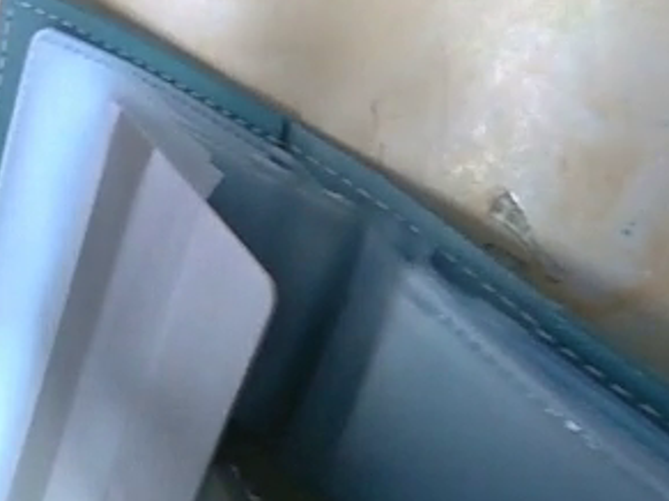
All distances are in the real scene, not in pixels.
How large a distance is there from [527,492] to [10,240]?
91mm

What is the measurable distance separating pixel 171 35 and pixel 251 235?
37 mm

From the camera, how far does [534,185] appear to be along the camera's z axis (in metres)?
0.116

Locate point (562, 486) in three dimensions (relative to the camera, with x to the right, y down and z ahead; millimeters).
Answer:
(23, 24, 108)

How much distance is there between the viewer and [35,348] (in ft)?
0.504

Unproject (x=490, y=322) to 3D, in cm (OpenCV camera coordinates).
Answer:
(1.6, 0.8, 11.4)

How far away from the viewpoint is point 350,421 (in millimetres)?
126

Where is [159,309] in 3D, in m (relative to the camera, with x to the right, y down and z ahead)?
(-0.023, 0.008, 0.129)

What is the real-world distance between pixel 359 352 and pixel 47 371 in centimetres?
5.5

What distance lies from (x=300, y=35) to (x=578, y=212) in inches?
1.65

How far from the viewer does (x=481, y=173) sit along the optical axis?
0.119 metres

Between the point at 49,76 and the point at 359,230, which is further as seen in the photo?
the point at 49,76

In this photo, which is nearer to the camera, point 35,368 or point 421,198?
point 421,198

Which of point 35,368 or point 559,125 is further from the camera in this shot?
point 35,368

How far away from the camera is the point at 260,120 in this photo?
135mm

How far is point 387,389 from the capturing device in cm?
12.2

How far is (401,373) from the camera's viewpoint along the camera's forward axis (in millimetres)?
120

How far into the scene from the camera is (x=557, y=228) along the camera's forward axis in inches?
4.53

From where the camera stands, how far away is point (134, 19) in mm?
149

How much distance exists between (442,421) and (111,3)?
0.081 meters
